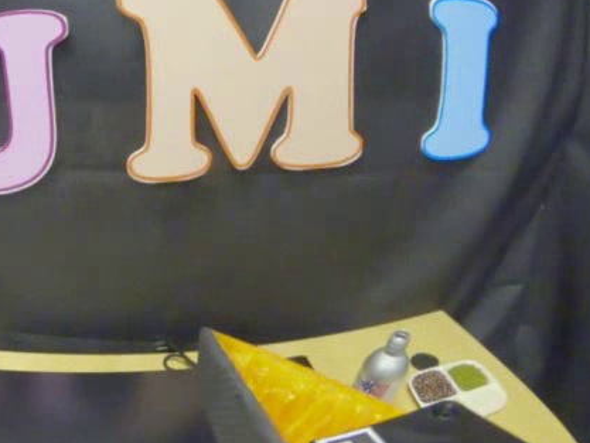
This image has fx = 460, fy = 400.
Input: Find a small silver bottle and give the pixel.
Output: [385, 365]
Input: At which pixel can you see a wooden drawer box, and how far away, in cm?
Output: I can't tell, because I don't see any wooden drawer box.
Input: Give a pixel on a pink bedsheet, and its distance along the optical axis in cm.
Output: No pink bedsheet in view, so I can't say.
